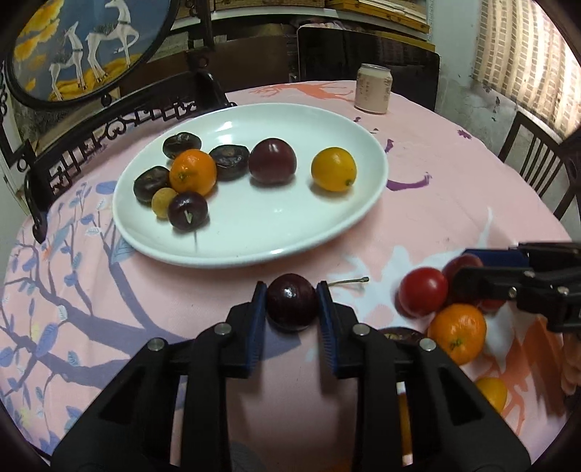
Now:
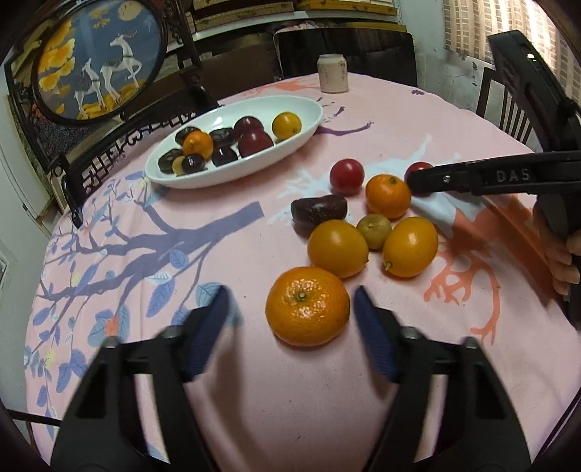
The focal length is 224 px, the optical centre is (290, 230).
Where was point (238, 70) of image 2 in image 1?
[252, 60]
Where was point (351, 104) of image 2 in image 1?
[399, 137]
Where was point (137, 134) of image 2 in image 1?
[119, 126]
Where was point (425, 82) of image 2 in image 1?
[442, 107]
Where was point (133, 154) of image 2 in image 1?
[113, 150]
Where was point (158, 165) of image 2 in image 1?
[133, 191]
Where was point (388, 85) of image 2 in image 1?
[429, 114]
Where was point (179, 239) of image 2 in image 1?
hidden
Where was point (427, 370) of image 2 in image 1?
on the gripper
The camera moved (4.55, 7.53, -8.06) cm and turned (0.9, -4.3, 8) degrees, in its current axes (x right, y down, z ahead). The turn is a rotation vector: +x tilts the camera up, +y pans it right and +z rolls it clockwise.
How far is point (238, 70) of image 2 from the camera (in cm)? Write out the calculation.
In image 1: (252, 60)
Lens distortion: too large to triangulate
Depth by eye ≈ 91.9 cm
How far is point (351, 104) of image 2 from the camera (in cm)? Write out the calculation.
In image 1: (399, 137)
Lens distortion: too large to triangulate
Depth by eye ≈ 34.8 cm
